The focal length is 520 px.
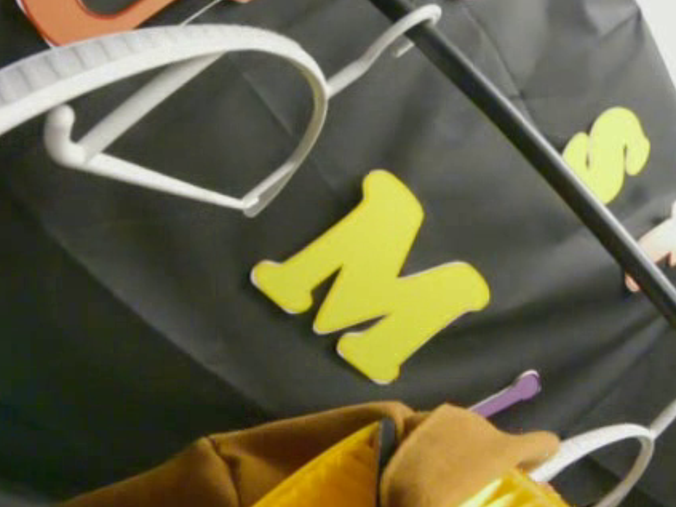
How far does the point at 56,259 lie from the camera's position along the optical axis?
59.5 centimetres

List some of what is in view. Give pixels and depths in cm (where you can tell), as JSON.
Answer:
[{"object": "bare white hanger", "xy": [125, 91]}, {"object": "black rail", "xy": [548, 171], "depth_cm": 24.7}]

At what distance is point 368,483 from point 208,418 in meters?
0.68

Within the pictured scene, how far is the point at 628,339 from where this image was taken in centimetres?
100.5

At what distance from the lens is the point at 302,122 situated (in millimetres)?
640

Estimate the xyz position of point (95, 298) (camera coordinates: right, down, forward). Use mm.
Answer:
(-323, 74, 625)

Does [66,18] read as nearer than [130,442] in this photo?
Yes

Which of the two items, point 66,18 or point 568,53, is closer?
point 66,18

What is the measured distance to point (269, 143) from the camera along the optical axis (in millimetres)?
634

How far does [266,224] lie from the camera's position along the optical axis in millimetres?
668

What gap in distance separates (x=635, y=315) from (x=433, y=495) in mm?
1095

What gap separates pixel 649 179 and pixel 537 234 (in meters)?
0.35

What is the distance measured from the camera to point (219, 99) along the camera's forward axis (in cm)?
59.7

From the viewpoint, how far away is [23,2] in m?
0.47

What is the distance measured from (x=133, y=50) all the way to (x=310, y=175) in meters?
0.57

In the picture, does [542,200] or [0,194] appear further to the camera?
[542,200]

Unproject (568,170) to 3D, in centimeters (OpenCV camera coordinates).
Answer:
(12.0, -4.8, 24.5)

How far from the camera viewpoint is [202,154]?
609mm
